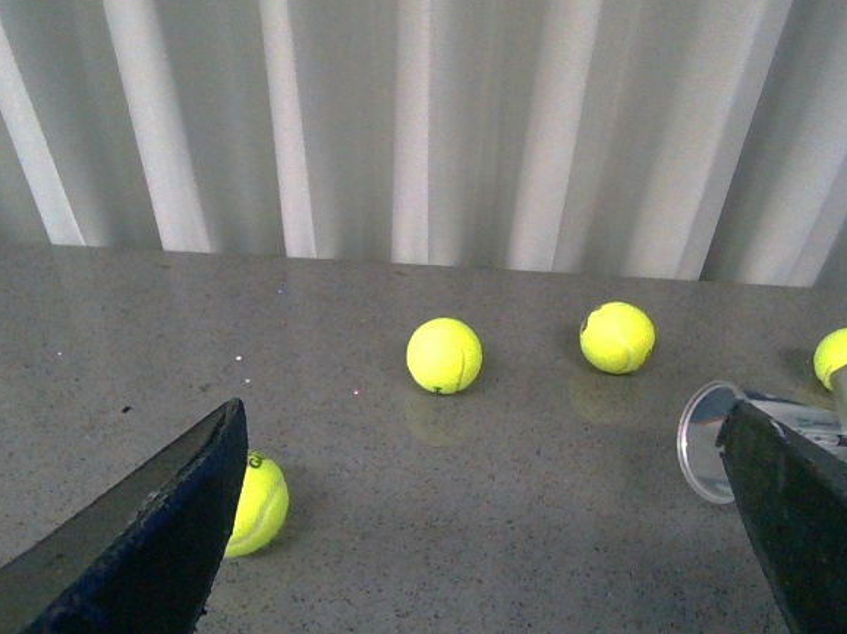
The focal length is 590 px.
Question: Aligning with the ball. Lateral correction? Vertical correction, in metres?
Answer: 0.116 m to the left, 0.221 m down

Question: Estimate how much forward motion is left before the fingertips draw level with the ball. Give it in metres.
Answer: 0.176 m

